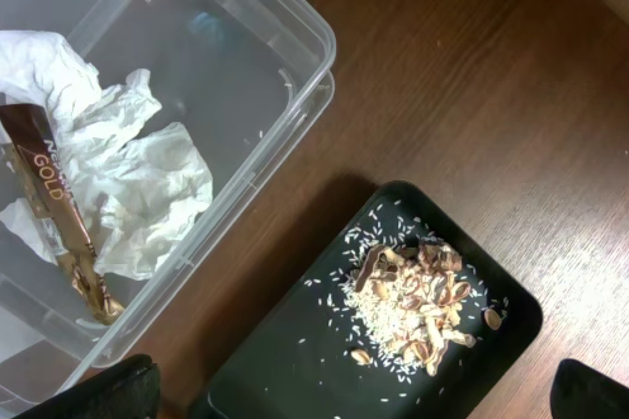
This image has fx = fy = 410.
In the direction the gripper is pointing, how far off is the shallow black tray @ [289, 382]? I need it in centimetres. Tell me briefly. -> Approx. 20.6 cm.
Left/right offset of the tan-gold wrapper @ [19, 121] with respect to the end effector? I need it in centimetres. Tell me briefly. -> Approximately 22.7 cm to the left.
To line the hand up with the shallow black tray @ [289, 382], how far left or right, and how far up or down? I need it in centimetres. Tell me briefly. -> 5.8 cm to the left and 20.9 cm down should do it.
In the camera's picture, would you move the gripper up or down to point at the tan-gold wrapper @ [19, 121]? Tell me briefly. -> Looks like up.
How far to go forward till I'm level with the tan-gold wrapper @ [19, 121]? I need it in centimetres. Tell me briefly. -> Approximately 20.7 cm.
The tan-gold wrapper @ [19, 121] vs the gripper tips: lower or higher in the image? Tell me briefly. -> The tan-gold wrapper @ [19, 121] is higher in the image.
